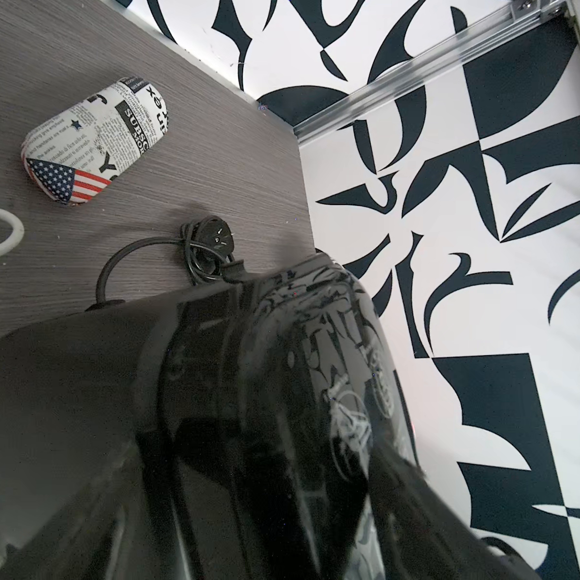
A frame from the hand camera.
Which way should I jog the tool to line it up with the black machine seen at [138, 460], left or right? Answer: For the black machine, it's left.
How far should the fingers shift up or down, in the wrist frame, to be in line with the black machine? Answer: 1.0 cm up.
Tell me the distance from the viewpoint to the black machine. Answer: That's 8.5 cm.
